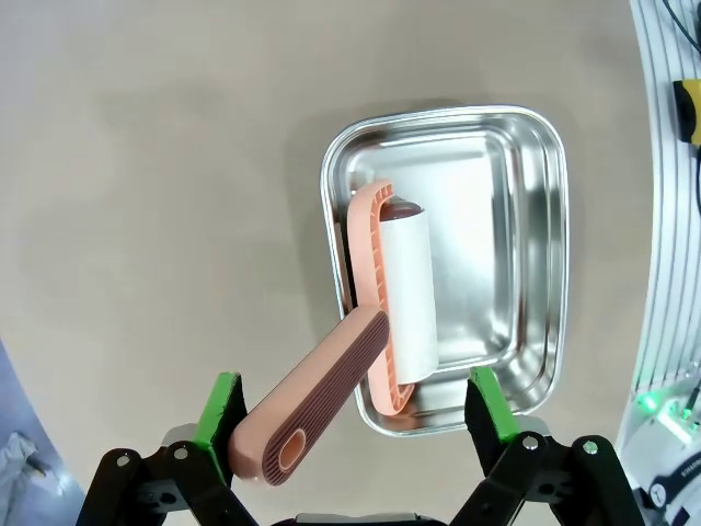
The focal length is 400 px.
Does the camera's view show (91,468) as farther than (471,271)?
Yes

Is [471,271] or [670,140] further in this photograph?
[670,140]

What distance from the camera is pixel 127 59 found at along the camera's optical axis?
214mm

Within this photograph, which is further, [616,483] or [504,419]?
[504,419]

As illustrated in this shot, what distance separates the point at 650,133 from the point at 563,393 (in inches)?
8.72

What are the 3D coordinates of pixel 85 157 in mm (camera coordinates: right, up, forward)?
(-190, 80, 234)

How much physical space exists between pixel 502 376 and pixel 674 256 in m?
0.367

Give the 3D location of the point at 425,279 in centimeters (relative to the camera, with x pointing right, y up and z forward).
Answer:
(4.2, -0.6, 21.9)

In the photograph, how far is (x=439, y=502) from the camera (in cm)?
32.7

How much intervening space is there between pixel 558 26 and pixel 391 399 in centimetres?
26.7

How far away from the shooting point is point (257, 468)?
10.2 centimetres

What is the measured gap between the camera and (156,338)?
10.81 inches

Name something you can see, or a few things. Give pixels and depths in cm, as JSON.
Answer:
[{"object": "pan", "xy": [526, 275], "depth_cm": 24.6}, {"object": "roller", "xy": [405, 297], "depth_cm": 21.4}, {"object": "ribbed handle", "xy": [312, 404], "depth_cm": 13.1}]

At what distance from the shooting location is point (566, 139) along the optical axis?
23.0cm

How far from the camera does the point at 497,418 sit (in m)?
0.102

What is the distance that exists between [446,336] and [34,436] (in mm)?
2030

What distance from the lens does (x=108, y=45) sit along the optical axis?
0.210 metres

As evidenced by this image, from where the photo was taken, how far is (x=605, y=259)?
0.255 metres
